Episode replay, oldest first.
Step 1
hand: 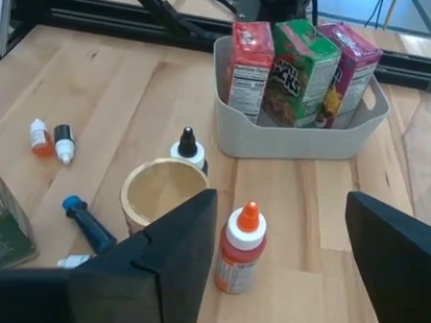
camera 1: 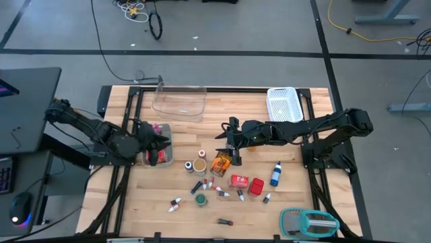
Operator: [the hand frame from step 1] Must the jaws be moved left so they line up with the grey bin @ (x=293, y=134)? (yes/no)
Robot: No.
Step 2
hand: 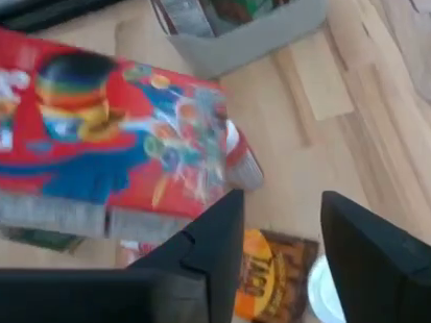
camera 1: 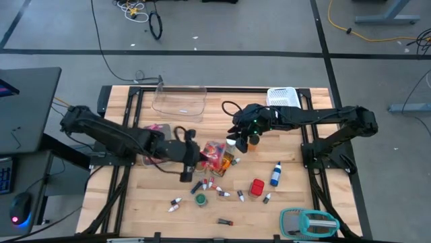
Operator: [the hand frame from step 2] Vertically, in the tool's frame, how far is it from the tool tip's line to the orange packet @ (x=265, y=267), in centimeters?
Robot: 15.1 cm down.
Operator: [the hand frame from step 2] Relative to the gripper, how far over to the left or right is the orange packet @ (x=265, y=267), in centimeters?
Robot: 0.3 cm to the left.
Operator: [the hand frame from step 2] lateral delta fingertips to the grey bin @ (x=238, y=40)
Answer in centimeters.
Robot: 3.2 cm to the left.
